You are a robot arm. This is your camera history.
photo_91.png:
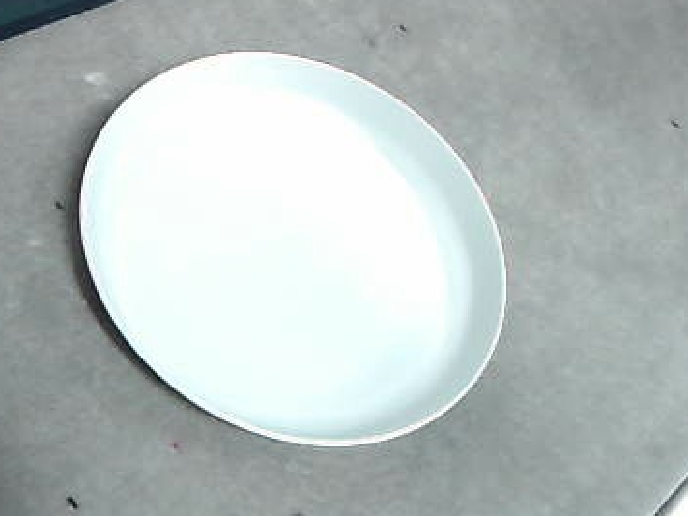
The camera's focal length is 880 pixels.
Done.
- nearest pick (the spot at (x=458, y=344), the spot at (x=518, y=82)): the spot at (x=458, y=344)
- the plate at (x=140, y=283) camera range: 34.4 centimeters
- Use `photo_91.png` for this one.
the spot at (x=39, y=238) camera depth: 34.2 centimeters
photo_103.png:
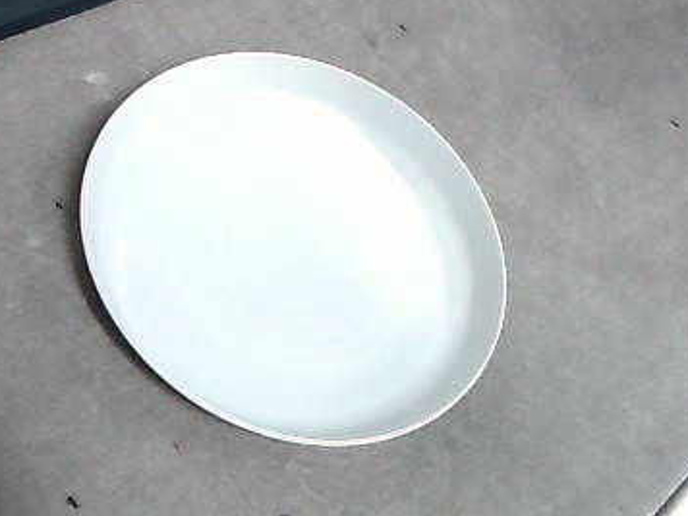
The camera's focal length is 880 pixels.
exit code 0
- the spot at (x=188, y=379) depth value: 33.0 centimeters
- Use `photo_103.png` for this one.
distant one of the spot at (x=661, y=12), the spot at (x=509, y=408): the spot at (x=661, y=12)
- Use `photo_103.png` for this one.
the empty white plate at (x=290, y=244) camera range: 38.2 centimeters
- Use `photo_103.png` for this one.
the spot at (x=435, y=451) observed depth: 36.2 centimeters
